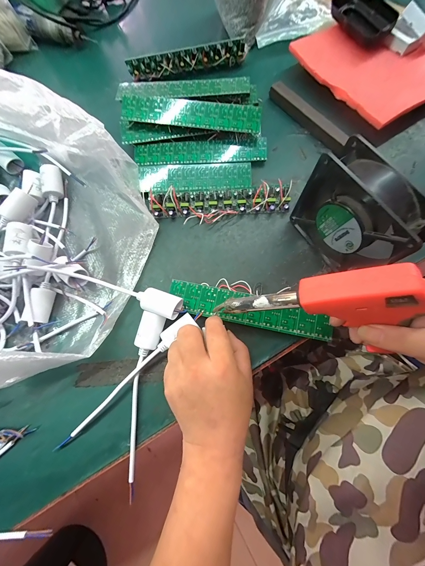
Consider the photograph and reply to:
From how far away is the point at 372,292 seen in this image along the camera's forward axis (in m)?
0.166

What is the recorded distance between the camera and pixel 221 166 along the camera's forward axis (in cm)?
33.3

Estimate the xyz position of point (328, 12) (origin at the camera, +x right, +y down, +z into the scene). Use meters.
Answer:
(0.196, -0.459, 0.384)

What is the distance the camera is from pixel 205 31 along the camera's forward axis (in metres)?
0.489

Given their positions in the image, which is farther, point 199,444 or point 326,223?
point 326,223

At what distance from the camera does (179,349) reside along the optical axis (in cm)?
23.0

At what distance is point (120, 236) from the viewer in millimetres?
321

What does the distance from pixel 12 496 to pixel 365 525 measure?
356 mm

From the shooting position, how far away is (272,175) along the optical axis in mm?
352

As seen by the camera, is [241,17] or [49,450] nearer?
[49,450]

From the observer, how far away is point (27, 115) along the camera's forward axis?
7.13 inches

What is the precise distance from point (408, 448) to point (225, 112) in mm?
450

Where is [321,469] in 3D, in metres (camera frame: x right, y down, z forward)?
(0.118, 0.200, 0.244)

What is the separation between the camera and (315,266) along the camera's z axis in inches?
12.02

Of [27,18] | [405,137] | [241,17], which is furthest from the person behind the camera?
[27,18]

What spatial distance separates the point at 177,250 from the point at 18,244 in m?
0.205

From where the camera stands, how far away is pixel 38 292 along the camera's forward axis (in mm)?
292

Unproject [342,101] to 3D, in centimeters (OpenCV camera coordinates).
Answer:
(19.9, -27.8, 34.7)

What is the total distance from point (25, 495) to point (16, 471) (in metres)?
0.027

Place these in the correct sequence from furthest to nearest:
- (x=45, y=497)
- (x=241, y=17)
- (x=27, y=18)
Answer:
(x=27, y=18) → (x=241, y=17) → (x=45, y=497)

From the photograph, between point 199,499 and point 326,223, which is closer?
point 199,499

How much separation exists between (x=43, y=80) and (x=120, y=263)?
0.507 metres

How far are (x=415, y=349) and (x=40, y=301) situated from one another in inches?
15.92
